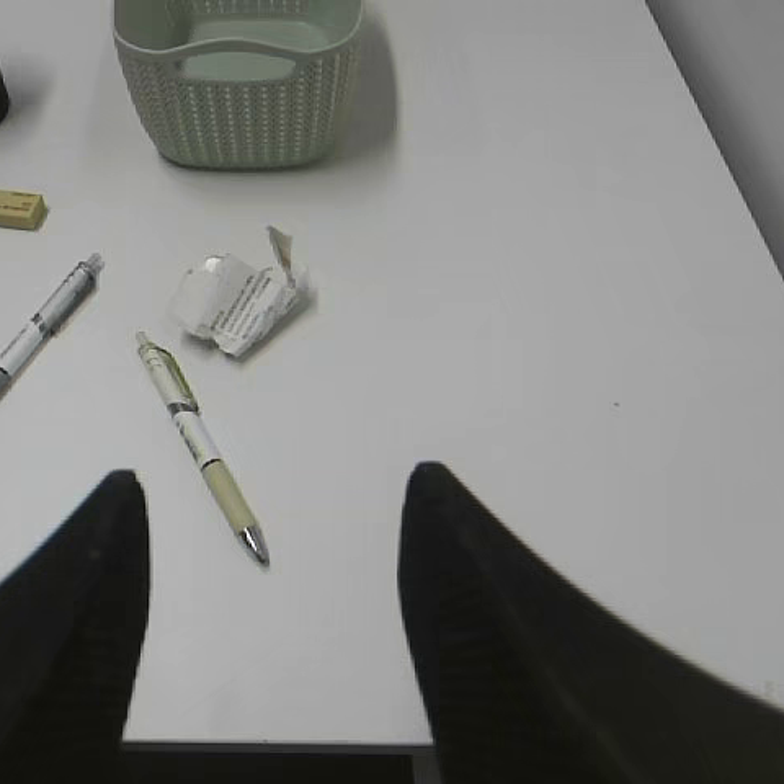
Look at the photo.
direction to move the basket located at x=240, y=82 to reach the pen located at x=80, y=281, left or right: left
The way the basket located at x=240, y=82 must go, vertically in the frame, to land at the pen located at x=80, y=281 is down.
